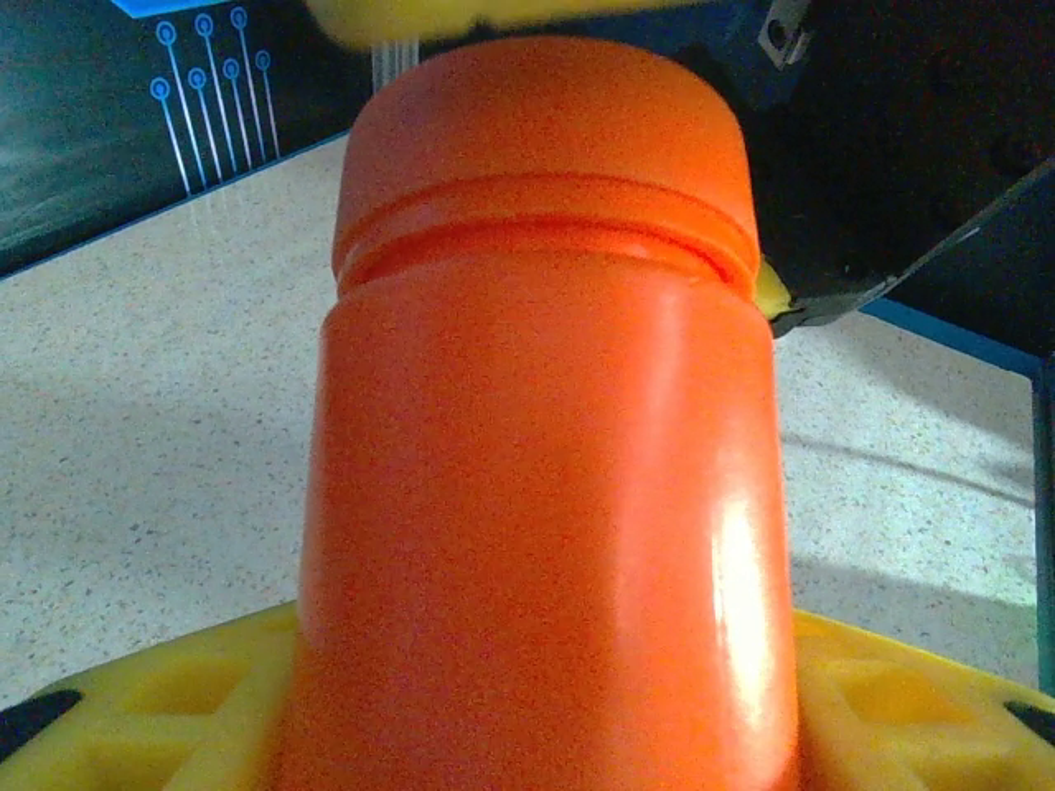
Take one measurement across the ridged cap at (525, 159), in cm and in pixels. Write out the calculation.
True size ≈ 4.2 cm
Opposite edges: (347, 152), (747, 168)
Apparent size = sqrt((747 - 347)^2 + (168 - 152)^2) = 400 px
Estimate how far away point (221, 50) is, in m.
0.564
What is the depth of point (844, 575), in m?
0.370
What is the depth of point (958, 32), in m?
0.088
